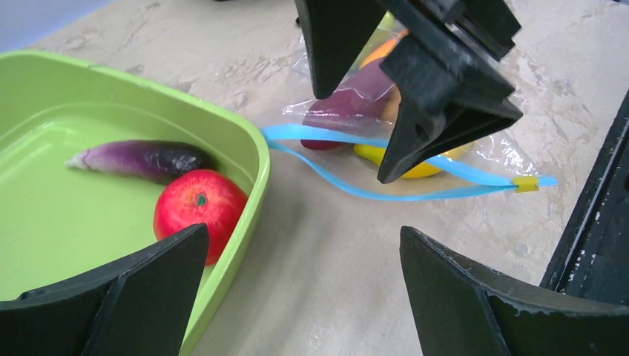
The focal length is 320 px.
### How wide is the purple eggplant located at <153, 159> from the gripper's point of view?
approx. 4 centimeters

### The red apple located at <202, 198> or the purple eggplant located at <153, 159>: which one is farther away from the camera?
the purple eggplant

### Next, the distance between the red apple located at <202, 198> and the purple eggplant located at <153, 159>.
approx. 10 centimeters

